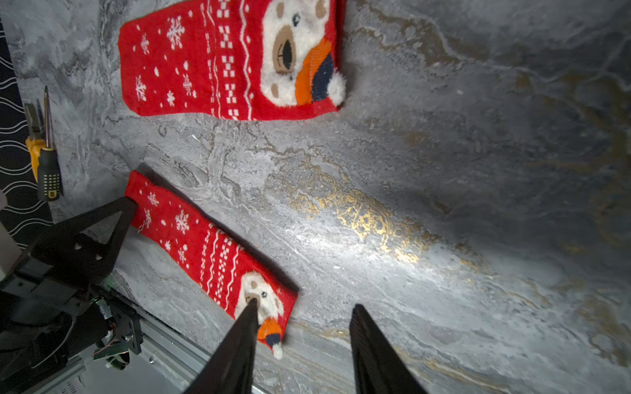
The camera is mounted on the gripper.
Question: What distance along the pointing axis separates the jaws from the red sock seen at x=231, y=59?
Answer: 4.7 in

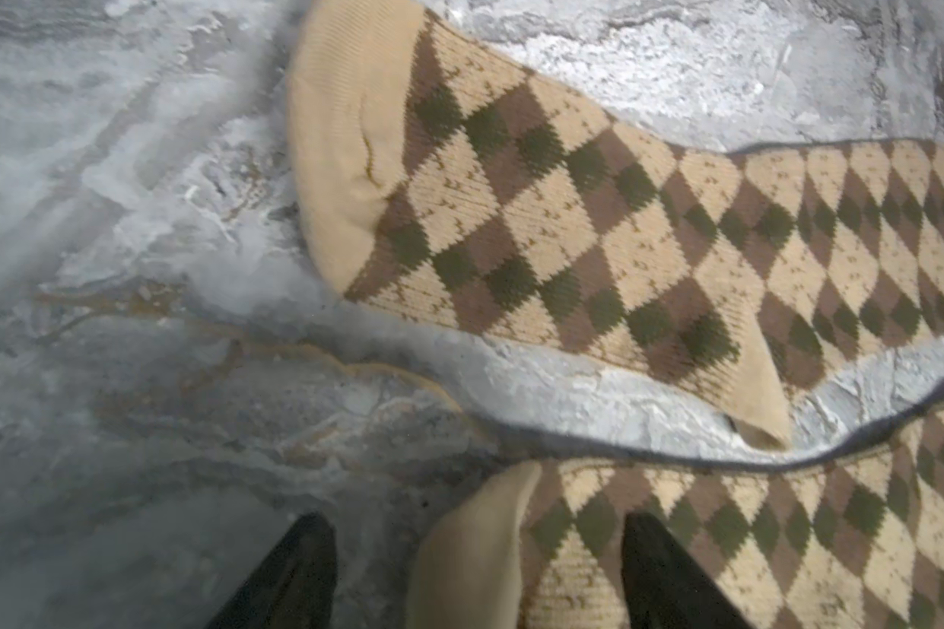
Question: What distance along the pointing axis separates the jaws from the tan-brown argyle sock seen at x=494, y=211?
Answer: 2.8 in

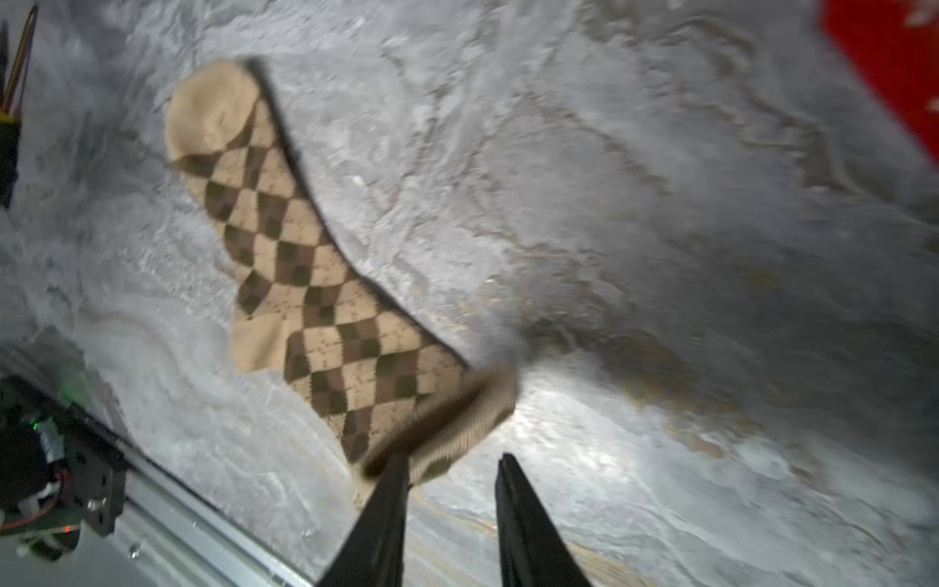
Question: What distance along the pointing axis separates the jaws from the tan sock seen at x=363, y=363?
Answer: 3.3 in

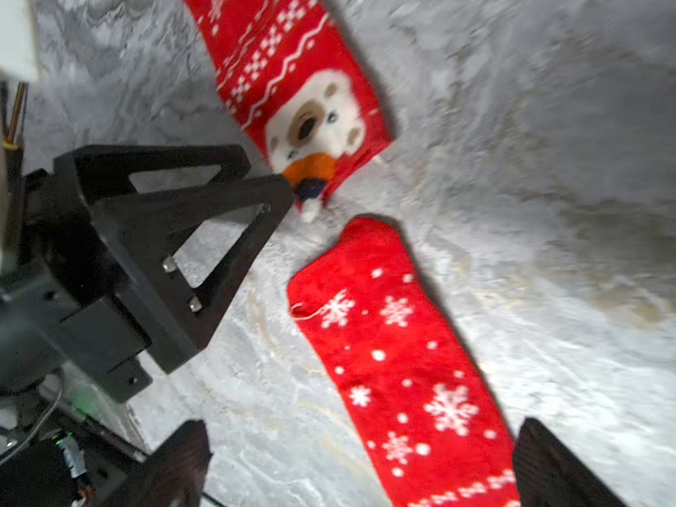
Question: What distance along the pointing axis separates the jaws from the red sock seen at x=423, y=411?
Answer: 2.8 in

